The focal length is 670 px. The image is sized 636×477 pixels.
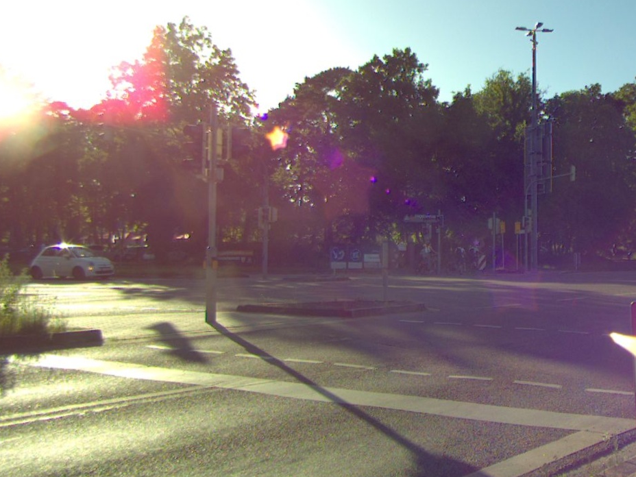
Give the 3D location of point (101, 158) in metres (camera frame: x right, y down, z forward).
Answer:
(-14.82, -5.45, 51.08)

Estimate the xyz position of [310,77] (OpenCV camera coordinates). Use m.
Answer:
(-0.69, -16.96, 75.06)

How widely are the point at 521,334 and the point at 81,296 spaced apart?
1178cm

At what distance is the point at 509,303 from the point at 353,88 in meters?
52.2

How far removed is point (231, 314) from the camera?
12102mm

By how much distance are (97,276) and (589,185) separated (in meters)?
44.2

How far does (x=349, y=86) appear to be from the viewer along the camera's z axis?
61.1m

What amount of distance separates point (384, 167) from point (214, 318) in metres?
43.1

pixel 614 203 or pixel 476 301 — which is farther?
pixel 614 203

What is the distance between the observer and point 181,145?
37.8 feet

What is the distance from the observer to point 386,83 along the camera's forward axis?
195 ft

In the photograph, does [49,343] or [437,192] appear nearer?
[49,343]

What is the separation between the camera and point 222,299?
1549 centimetres

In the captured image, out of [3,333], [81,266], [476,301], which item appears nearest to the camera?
[3,333]

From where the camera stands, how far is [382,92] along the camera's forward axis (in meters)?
58.4

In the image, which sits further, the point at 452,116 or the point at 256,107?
the point at 256,107

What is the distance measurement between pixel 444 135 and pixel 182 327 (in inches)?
1789

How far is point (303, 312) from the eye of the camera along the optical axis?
40.5 feet

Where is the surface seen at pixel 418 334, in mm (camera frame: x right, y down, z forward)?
(1422, 1306, 9453)

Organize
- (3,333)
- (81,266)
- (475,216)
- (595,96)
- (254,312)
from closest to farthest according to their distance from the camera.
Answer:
1. (3,333)
2. (254,312)
3. (81,266)
4. (475,216)
5. (595,96)

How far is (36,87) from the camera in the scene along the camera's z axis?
7815cm

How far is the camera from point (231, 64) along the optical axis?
52086mm

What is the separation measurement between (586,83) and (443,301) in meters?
56.5
